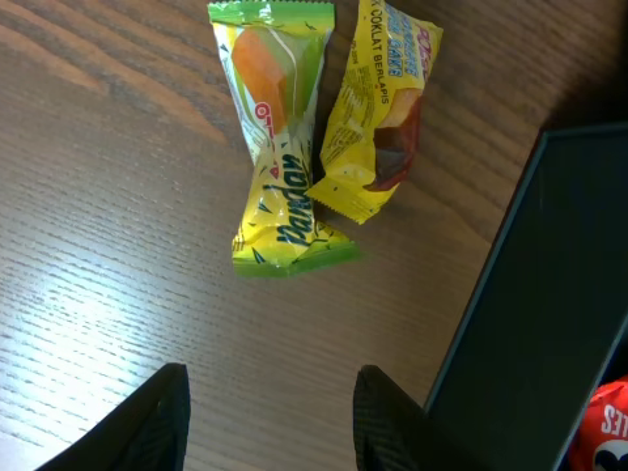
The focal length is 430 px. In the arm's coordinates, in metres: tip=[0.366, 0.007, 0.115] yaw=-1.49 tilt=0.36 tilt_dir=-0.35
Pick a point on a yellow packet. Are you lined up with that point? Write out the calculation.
Yellow packet: pixel (368, 151)
Spot straight below the gripper: (228, 270)
Gap right in the image ~ 0.057 m
Gap up in the image ~ 0.059 m
Image right, in the arm's axes = (cos(yaw), sin(yaw)) = (cos(-1.49), sin(-1.49)) = (0.081, -0.997)
Image up, in the arm's axes = (-sin(yaw), cos(yaw)) = (0.997, 0.081)
Move = gap right * image right + gap up * image up = 0.057 * (0.081, -0.997) + 0.059 * (0.997, 0.081) = (0.063, -0.052) m
Target = tip + move = (0.366, 0.007) + (0.063, -0.052) = (0.429, -0.045) m
Distance to move = sqrt(0.063**2 + (-0.052)**2) = 0.082 m
Lined up (within 0.02 m)? 0.082 >= 0.02, so no
